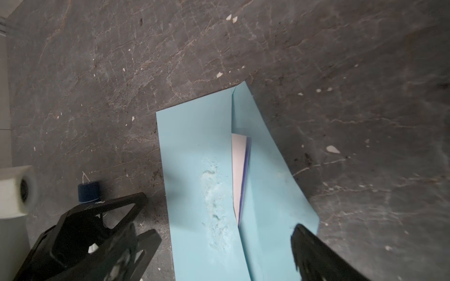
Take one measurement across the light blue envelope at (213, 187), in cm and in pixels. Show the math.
Physical size ≈ 14.5 cm
Edge pixels: (165, 193), (293, 178)
Size in pixels = √((293 − 165)² + (193 − 178)²) = 129 px
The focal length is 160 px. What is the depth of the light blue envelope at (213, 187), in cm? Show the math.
Depth = focal length × physical size ÷ size in pixels = 160 × 14.5 ÷ 129 = 18.0 cm
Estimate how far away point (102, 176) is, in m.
0.256
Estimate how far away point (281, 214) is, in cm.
14.4
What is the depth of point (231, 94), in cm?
16.3
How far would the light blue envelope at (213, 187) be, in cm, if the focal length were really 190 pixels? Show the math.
Depth = focal length × physical size ÷ size in pixels = 190 × 14.5 ÷ 129 = 21.4 cm
